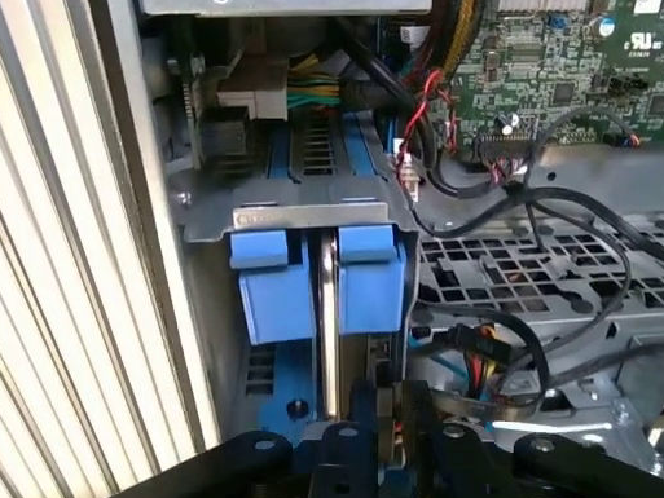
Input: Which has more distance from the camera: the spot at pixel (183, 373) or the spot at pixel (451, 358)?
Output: spot at pixel (451, 358)
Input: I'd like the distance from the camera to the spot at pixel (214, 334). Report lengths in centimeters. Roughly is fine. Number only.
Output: 18
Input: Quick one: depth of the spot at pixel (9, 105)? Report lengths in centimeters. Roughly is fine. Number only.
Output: 29
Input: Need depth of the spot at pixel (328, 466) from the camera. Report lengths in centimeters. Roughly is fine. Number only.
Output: 10
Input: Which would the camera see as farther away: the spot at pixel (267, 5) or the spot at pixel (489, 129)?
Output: spot at pixel (489, 129)
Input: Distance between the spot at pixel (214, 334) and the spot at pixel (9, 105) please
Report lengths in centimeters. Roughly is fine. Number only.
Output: 20
